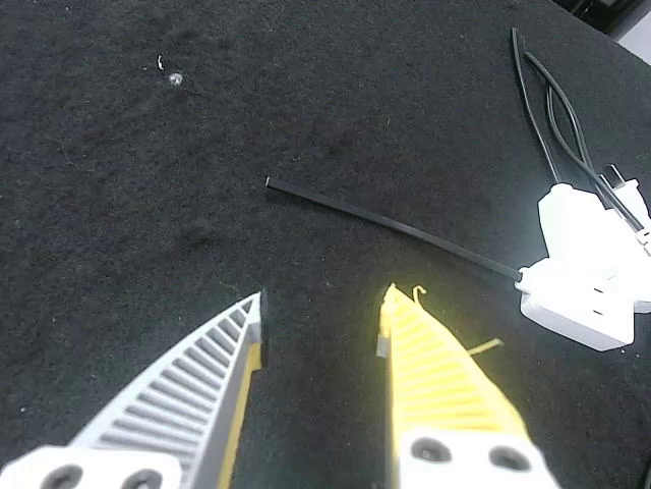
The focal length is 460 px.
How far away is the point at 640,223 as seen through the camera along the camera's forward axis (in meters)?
0.246

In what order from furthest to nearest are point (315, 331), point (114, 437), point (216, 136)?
point (216, 136) → point (315, 331) → point (114, 437)

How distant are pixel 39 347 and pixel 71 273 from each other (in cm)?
2.8

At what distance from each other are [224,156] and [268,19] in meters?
0.099

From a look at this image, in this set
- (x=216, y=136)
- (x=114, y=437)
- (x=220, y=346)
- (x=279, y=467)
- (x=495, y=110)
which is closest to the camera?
(x=114, y=437)

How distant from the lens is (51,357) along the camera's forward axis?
6.23 inches

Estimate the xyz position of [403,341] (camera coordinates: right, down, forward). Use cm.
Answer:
(2.2, 2.6, 11.4)

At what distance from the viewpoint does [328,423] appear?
0.579 ft

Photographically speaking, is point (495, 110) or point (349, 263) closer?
point (349, 263)

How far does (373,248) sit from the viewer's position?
216 mm

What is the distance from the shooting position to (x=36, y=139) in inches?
7.51

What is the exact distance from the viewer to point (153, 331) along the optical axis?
0.563 feet

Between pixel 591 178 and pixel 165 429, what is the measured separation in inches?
10.88

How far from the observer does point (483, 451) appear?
7.4 cm

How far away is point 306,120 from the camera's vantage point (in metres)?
0.238

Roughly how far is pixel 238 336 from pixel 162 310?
0.074 m

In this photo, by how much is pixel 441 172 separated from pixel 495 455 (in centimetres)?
19.2

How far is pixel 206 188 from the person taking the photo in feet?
0.667

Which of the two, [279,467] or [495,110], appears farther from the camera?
[495,110]

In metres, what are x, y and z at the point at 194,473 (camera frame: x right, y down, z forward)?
(-0.019, 0.038, 0.074)

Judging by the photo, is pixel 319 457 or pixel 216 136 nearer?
pixel 319 457

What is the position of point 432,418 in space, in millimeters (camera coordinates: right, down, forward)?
(23, 34, 88)

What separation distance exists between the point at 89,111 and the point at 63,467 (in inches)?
6.79
